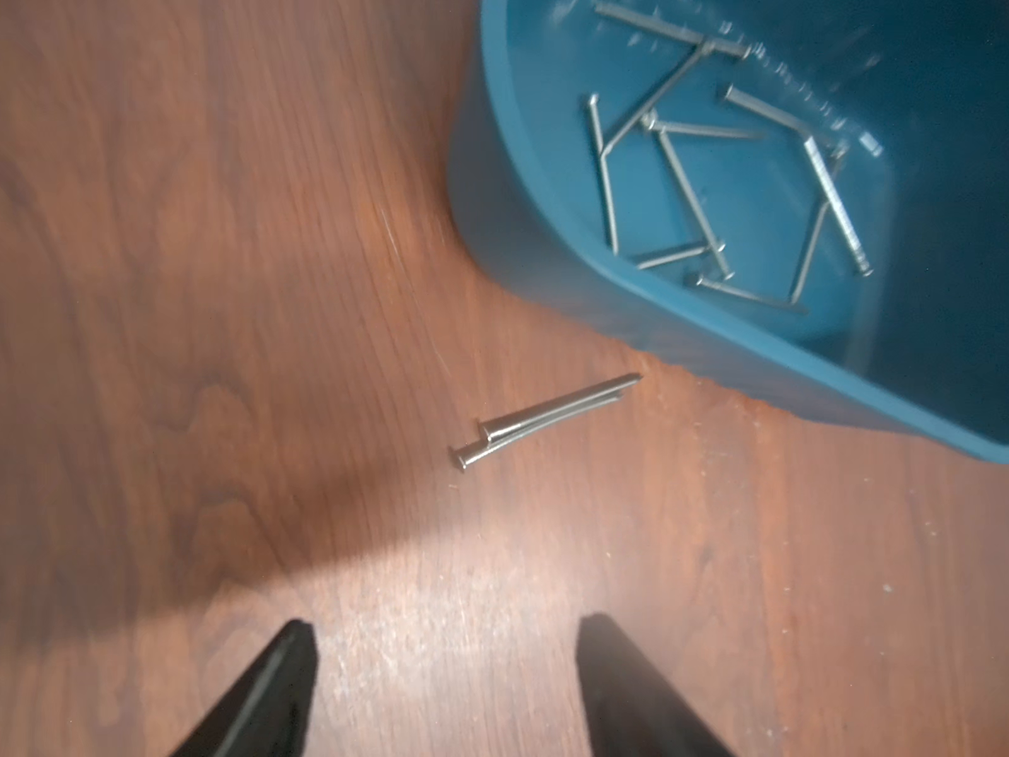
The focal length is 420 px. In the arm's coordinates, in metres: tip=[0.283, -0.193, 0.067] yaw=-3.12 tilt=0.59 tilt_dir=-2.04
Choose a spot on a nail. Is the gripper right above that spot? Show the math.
Nail: pixel (593, 101)
Spot straight below the gripper: (406, 546)
Gap right in the picture ≈ 0.071 m
Gap up in the picture ≈ 0.156 m
Picture right, in the arm's axes = (cos(yaw), sin(yaw)) = (cos(-3.12), sin(-3.12)) = (-1.000, -0.022)
Picture up, in the arm's axes = (-sin(yaw), cos(yaw)) = (0.022, -1.000)
Move = gap right × picture right + gap up × picture up = 0.071 × (-1.000, -0.022) + 0.156 × (0.022, -1.000) = (-0.068, -0.158) m
Goal = tip + move = (0.283, -0.193) + (-0.068, -0.158) = (0.215, -0.351) m
Distance to move = √((-0.068)² + (-0.158)²) = 0.172 m
Lined up (within 0.02 m)? 0.172 ≥ 0.02, so no
